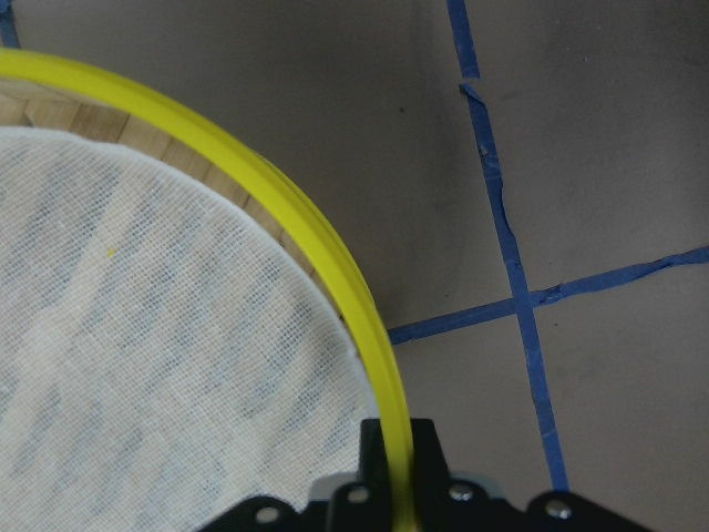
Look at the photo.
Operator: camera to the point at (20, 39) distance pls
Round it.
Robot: 0.28 metres
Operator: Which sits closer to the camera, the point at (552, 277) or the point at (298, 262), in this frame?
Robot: The point at (298, 262)
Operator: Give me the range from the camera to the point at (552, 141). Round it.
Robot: 0.30 metres
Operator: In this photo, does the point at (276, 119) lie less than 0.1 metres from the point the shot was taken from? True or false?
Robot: False
